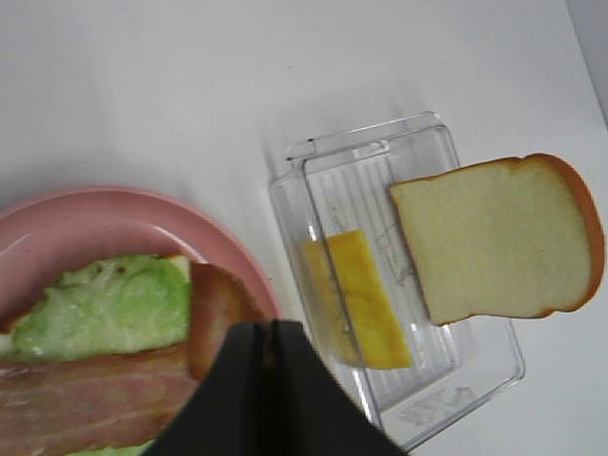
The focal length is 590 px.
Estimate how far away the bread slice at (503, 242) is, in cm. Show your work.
Physical span ≈ 10.0 cm
Edges: (484, 163), (522, 317)
Span in the image = √((522 − 484)² + (317 − 163)²) = 159 px
Distance from the camera = focal length × physical span / span in the image = 590 × 10.0 / 159 = 37.1 cm
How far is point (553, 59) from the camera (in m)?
0.581
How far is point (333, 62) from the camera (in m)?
0.446
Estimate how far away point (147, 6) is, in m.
0.378
